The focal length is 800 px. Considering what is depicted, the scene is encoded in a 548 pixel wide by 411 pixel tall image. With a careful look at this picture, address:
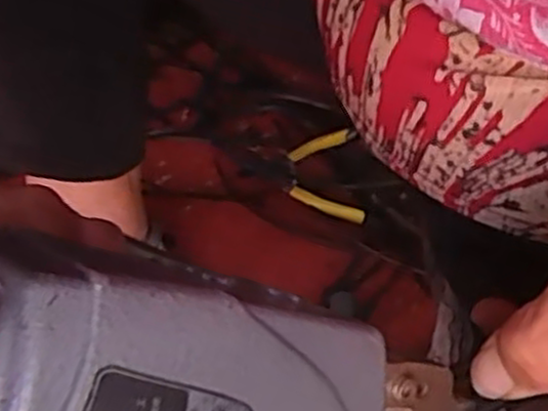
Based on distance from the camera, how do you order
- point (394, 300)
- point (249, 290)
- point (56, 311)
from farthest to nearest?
point (394, 300) > point (249, 290) > point (56, 311)

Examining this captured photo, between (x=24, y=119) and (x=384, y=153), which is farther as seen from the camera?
(x=24, y=119)

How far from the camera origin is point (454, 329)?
0.33 meters

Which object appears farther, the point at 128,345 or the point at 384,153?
the point at 384,153

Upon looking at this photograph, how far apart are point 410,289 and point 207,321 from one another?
598 mm

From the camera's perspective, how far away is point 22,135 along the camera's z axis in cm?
60.7

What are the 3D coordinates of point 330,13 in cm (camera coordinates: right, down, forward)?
(2.3, -8.0, 32.9)

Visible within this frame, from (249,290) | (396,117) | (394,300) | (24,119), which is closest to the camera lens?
(249,290)

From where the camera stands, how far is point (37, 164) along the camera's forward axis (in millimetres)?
630

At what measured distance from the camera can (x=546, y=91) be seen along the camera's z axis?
0.849 ft

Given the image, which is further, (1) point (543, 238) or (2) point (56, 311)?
(1) point (543, 238)

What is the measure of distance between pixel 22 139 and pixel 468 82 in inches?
16.66

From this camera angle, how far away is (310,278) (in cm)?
73.9

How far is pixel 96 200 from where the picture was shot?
59.1cm

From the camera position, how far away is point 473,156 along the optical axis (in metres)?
0.28

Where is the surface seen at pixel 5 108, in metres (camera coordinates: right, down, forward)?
(-0.195, -0.071, 0.585)

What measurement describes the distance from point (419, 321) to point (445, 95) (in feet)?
1.44

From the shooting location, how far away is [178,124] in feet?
2.83

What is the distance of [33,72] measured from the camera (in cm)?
60.2

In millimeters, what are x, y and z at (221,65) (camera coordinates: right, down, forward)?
(-64, -172, 979)

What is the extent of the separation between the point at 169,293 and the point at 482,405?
136 millimetres

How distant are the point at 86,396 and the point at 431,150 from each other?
0.20 metres

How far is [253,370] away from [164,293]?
2.4 cm
